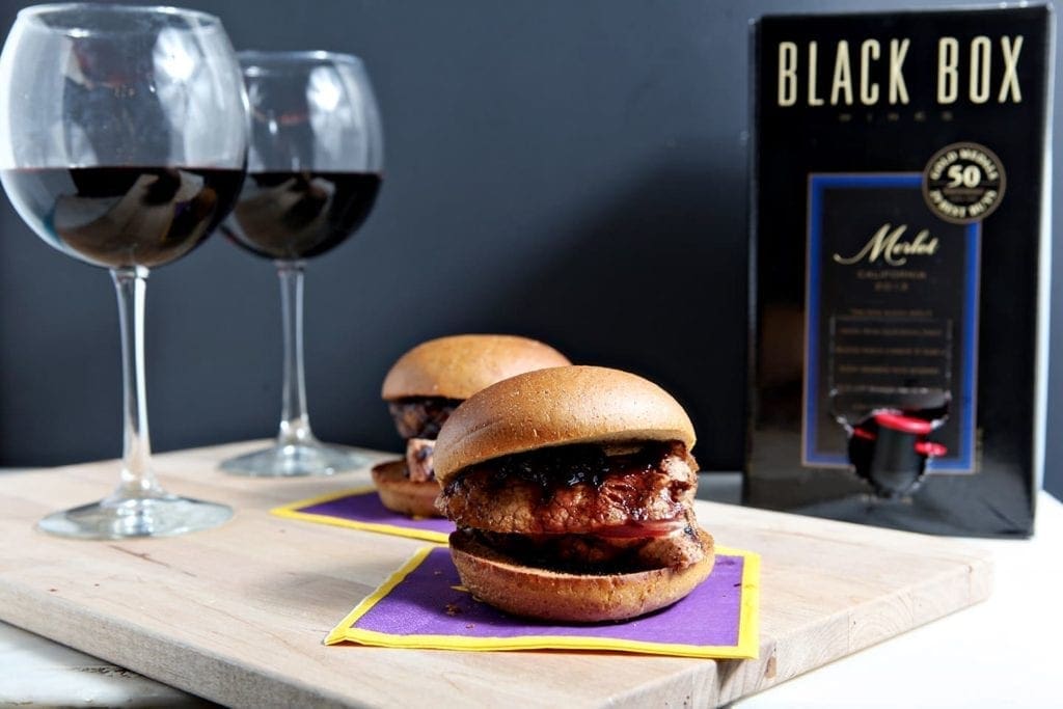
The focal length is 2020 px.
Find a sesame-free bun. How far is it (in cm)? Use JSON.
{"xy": [559, 416], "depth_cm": 67.5}
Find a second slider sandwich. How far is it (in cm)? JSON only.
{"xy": [573, 494], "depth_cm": 67.5}
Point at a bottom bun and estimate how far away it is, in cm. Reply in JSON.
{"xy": [571, 587], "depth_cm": 66.4}
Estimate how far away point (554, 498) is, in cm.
67.6
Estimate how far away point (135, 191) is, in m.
0.78
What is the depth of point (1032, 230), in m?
0.83
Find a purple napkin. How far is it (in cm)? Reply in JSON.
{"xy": [488, 627], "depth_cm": 67.3}
